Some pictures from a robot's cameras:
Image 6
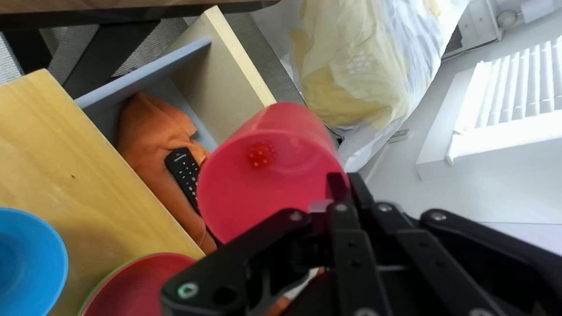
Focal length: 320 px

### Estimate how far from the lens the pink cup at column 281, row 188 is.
It's roughly 22.2 cm from the lens.

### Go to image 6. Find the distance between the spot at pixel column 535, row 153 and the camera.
Around 107.5 cm.

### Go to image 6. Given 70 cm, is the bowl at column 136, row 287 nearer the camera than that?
Yes

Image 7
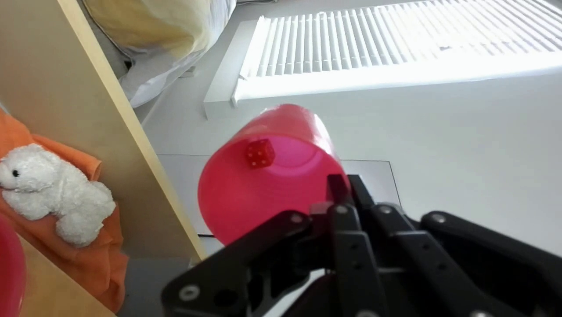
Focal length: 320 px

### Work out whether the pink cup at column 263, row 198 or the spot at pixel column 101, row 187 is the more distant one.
The spot at pixel column 101, row 187 is the farther one.

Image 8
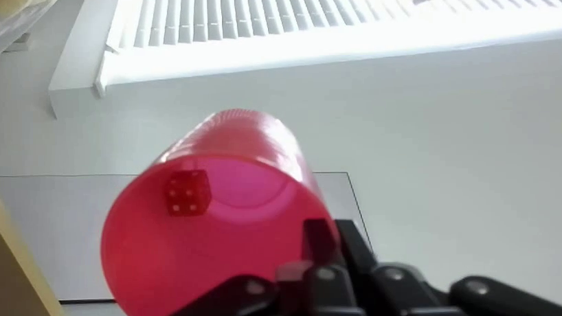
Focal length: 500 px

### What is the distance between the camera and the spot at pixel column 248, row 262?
21.4 cm from the camera.

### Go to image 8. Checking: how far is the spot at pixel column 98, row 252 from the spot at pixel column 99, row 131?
Estimated: 46.8 cm.

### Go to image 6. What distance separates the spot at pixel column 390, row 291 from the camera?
8.7 cm.

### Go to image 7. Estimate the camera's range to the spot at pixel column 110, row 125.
Somewhere near 50.1 cm.

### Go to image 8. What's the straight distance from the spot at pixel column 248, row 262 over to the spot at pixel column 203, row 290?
Best guess: 2.5 cm.

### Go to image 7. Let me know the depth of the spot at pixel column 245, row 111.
Somewhere near 140.9 cm.

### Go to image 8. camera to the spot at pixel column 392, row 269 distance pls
The camera is 13.0 cm from the spot at pixel column 392, row 269.

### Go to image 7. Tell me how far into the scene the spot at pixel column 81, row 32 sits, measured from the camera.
That's 41.0 cm.

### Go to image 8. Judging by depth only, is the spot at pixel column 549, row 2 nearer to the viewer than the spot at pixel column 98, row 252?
No

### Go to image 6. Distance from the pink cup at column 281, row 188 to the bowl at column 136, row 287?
Best guess: 17.7 cm.

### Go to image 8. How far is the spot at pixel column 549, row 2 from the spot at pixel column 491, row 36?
Around 19.2 cm.

